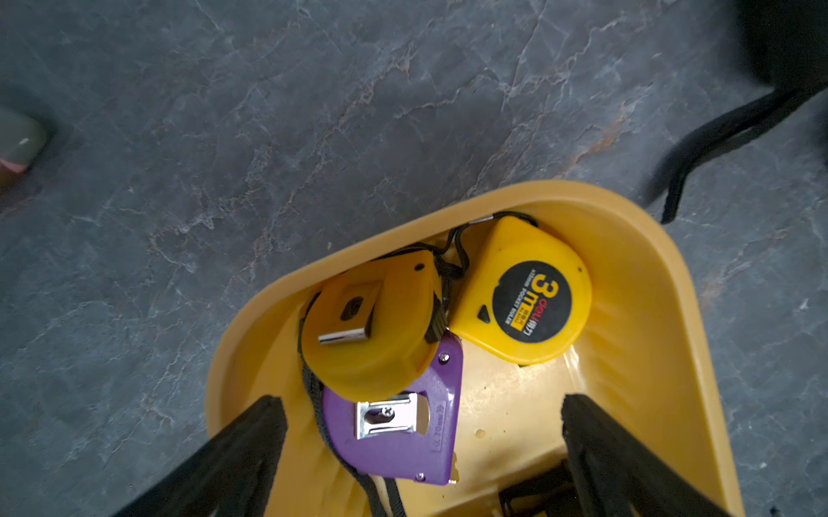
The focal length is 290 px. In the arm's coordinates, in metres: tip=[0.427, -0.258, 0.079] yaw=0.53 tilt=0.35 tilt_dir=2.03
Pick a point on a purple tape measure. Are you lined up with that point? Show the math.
Purple tape measure: pixel (392, 437)
Going straight down, the gripper lands at: (412, 335)
Error right in the picture ≈ -0.010 m
Error up in the picture ≈ -0.035 m
Picture right, in the arm's axes = (cos(yaw), sin(yaw)) = (cos(0.53), sin(0.53)) = (0.863, 0.506)
Picture up, in the arm's axes = (-sin(yaw), cos(yaw)) = (-0.506, 0.863)
Move = error right · picture right + error up · picture up = -0.010 · (0.863, 0.506) + (-0.035) · (-0.506, 0.863) = (0.009, -0.035) m
Target = tip + move = (0.427, -0.258) + (0.009, -0.035) = (0.436, -0.293) m
Length of the move = √(0.009² + (-0.035)²) = 0.036 m
Lined up (within 0.02 m)? 0.036 ≥ 0.02, so no
